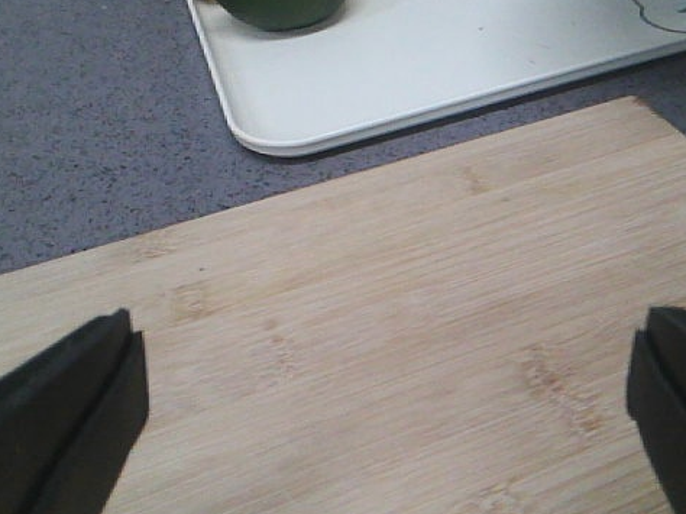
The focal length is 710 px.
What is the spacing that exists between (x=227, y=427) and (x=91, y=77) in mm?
267

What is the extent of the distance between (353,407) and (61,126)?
24.5 centimetres

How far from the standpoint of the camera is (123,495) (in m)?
0.217

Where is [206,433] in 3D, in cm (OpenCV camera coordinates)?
(-4.1, 5.3, 22.8)

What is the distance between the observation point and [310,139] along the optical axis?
330mm

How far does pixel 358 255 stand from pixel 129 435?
166 mm

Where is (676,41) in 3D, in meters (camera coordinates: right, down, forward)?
(0.176, -0.113, 0.360)

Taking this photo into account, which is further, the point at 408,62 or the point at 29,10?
the point at 29,10

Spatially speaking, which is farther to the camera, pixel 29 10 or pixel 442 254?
pixel 29 10

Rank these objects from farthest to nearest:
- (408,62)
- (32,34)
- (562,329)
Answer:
(32,34) → (408,62) → (562,329)

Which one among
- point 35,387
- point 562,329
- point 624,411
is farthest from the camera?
point 562,329

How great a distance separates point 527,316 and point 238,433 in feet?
0.338

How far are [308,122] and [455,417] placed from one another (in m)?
0.187

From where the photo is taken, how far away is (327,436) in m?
0.223

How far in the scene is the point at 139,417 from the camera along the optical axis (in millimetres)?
119

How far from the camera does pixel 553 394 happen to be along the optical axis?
0.224 m

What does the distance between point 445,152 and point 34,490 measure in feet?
0.814

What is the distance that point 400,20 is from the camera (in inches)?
16.71

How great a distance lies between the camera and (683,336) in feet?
0.321

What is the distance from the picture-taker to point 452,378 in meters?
0.232

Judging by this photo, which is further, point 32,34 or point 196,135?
point 32,34

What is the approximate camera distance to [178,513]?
212mm

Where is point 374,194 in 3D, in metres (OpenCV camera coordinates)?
(0.013, -0.026, 0.298)
